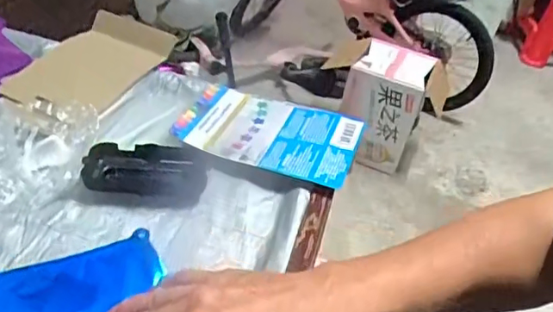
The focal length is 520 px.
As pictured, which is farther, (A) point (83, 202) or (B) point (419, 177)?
(B) point (419, 177)

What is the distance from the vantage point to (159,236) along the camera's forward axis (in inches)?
17.47

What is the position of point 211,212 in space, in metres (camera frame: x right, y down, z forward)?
(-0.059, 0.052, 0.477)

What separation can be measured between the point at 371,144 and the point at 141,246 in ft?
4.105

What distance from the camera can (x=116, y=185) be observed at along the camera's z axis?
0.476 m

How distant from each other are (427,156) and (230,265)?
142.5 cm

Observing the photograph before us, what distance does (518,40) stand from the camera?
7.876 feet

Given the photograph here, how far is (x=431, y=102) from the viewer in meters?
1.821

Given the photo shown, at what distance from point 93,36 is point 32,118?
0.515 feet

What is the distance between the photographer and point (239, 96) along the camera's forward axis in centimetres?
58.2

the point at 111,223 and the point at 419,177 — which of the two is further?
the point at 419,177

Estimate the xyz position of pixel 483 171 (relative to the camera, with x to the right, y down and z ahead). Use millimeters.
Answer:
(692, 53, 1744)

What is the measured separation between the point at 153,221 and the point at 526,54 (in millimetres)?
2332

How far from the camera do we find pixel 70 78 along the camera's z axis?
602 millimetres

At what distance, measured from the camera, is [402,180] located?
5.513ft

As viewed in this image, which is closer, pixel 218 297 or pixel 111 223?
pixel 218 297

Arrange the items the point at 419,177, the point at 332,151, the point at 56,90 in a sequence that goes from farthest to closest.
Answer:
the point at 419,177
the point at 56,90
the point at 332,151

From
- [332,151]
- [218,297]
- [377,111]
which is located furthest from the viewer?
[377,111]

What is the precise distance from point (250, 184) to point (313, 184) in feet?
0.207

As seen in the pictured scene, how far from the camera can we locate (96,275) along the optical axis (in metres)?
0.408

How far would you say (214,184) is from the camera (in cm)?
50.0

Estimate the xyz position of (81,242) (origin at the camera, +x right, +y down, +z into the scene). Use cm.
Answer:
(-16.2, 7.2, 43.4)

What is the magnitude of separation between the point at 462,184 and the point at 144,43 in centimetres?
131.6
